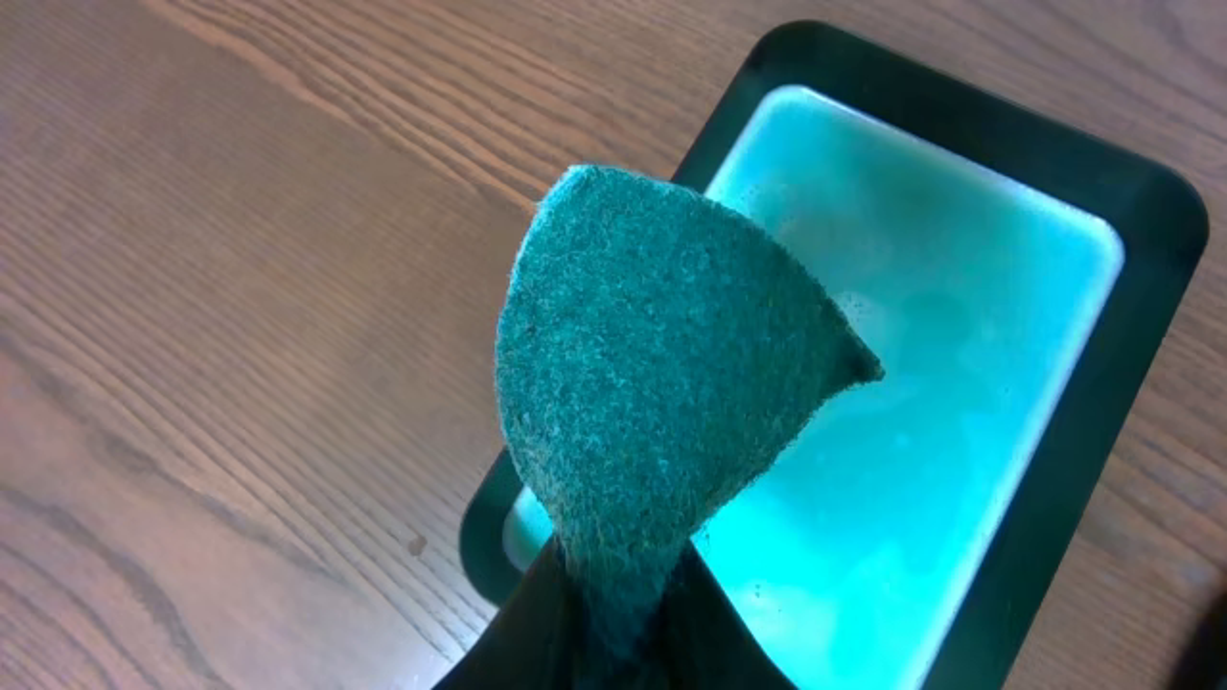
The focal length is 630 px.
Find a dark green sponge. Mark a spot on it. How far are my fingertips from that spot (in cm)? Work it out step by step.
Where the fingertips would meet: pixel (612, 566), depth ≈ 9.5 cm
Dark green sponge: pixel (679, 344), depth ≈ 7.8 cm
Ahead = object depth - fingertip depth = 7.8 - 9.5 = -1.7 cm
Right of the fingertips ≈ 0.9 cm
Down from the fingertips ≈ -3.4 cm
Distance = sqrt(ahead^2 + right^2 + down^2) = sqrt((-1.7)^2 + 0.9^2 + (-3.4)^2) = 3.9 cm
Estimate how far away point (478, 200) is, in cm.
30.3
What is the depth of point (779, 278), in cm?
8.4
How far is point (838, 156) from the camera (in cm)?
28.4
